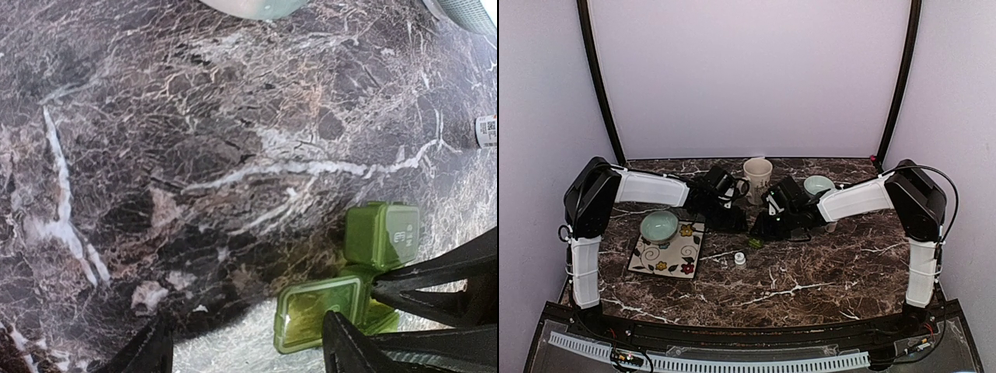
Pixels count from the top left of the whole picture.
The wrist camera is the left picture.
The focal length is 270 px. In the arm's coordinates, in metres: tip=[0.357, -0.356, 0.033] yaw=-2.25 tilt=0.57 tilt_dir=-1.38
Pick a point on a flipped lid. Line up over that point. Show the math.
Flipped lid: pixel (314, 311)
Where the gripper would land: (234, 312)
Gap right in the image ≈ 0.023 m
Gap up in the image ≈ 0.007 m
Image right, in the arm's axes = (cos(yaw), sin(yaw)) = (cos(-2.25), sin(-2.25)) = (-0.628, -0.778)
Image up, in the arm's axes = (-sin(yaw), cos(yaw)) = (0.778, -0.628)
Move = gap right × image right + gap up × image up = 0.023 × (-0.628, -0.778) + 0.007 × (0.778, -0.628) = (-0.009, -0.022) m
Goal = tip + move = (0.357, -0.356) + (-0.009, -0.022) = (0.348, -0.378) m
Distance to move = √((-0.009)² + (-0.022)²) = 0.024 m
Already lined up (within 0.02 m)? 0.024 ≥ 0.02, so no
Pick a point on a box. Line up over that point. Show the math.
Box: pixel (382, 233)
Where the gripper would land: (234, 312)
Gap right in the image ≈ 0.055 m
Gap up in the image ≈ 0.033 m
Image right, in the arm's axes = (cos(yaw), sin(yaw)) = (cos(-2.25), sin(-2.25)) = (-0.628, -0.778)
Image up, in the arm's axes = (-sin(yaw), cos(yaw)) = (0.778, -0.628)
Move = gap right × image right + gap up × image up = 0.055 × (-0.628, -0.778) + 0.033 × (0.778, -0.628) = (-0.009, -0.064) m
Goal = tip + move = (0.357, -0.356) + (-0.009, -0.064) = (0.348, -0.420) m
Distance to move = √((-0.009)² + (-0.064)²) = 0.065 m
Already lined up (within 0.02 m)? 0.065 ≥ 0.02, so no
